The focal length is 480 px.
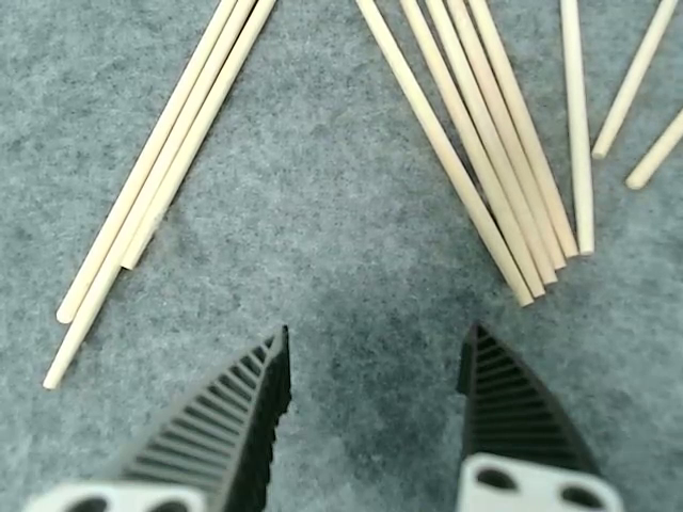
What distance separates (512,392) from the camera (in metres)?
0.09

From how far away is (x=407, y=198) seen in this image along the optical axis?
0.16 metres

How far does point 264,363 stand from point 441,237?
0.07 metres

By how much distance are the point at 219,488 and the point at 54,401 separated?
10.1 cm

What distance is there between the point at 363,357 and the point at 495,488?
0.259ft

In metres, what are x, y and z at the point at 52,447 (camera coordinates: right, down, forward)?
(-0.084, 0.060, 0.148)

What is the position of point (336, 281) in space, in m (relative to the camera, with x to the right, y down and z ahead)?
(0.002, 0.010, 0.154)

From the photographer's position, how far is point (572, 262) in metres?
0.15

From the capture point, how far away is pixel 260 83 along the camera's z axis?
0.565 feet

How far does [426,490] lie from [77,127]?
0.17 metres

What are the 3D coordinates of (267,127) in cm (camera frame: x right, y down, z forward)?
(-2.2, -4.3, 16.8)

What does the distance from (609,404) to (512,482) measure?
0.09 m

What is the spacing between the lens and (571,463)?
0.07m

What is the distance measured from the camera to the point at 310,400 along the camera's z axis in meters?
0.15

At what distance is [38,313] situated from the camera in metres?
0.16

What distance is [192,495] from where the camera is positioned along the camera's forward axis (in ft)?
0.23

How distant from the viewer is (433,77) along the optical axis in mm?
168

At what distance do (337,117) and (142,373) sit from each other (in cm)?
10.5
